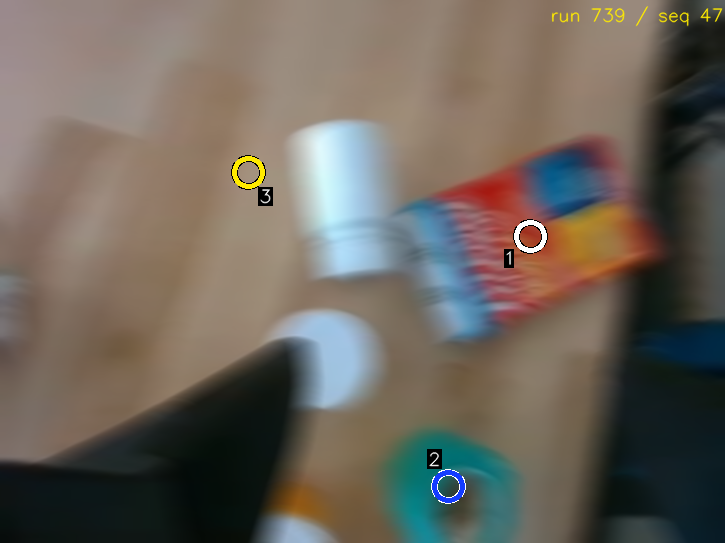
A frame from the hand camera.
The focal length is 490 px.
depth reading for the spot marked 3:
25 cm
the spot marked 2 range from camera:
19 cm
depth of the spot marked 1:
24 cm
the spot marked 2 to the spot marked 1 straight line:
12 cm
